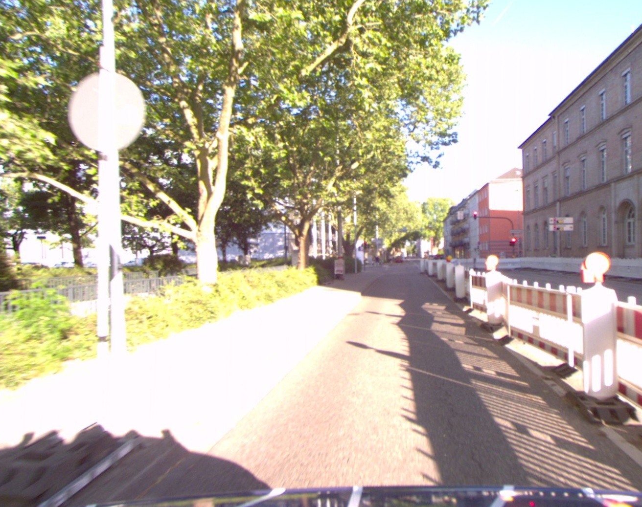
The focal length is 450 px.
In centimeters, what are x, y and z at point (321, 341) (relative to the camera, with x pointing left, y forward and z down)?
(-8, 925, 185)

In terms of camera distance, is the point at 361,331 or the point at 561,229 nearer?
the point at 361,331

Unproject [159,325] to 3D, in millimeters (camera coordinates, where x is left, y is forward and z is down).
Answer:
(2941, 8632, 1364)

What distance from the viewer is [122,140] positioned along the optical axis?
3.39m

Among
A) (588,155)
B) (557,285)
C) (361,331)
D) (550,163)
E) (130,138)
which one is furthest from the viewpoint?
(550,163)

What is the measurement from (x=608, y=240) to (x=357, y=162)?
1777 cm

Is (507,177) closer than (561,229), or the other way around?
(561,229)

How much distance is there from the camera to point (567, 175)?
116ft

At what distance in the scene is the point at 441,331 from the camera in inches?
381

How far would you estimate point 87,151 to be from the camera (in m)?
3.40

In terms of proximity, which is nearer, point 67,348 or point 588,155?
point 67,348

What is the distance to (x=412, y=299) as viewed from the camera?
1646cm

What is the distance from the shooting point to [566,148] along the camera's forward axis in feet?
115

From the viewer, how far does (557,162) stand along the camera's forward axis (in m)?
38.2

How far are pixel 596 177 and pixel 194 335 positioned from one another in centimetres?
3081

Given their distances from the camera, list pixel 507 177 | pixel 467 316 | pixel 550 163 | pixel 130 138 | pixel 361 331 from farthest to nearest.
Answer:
pixel 507 177 → pixel 550 163 → pixel 467 316 → pixel 361 331 → pixel 130 138

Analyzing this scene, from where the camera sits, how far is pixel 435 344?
8.29 metres

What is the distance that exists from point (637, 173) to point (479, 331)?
2153 centimetres

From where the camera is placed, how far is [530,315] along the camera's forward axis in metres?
6.42

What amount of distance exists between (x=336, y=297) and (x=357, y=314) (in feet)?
13.2

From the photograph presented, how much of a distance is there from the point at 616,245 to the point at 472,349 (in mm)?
25149

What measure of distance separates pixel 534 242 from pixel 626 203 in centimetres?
2026

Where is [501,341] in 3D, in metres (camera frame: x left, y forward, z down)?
(-3.50, 8.16, 1.69)
